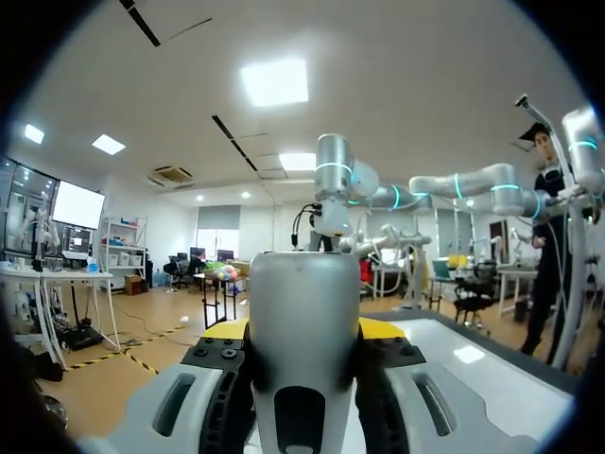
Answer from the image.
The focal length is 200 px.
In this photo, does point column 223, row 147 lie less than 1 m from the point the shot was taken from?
nope
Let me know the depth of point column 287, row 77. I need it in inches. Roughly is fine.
56 in
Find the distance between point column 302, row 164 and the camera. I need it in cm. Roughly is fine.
342 cm
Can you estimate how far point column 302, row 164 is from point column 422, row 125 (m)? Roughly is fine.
2.13 m
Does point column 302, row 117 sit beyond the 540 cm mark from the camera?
nope
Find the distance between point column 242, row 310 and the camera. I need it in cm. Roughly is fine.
319 cm
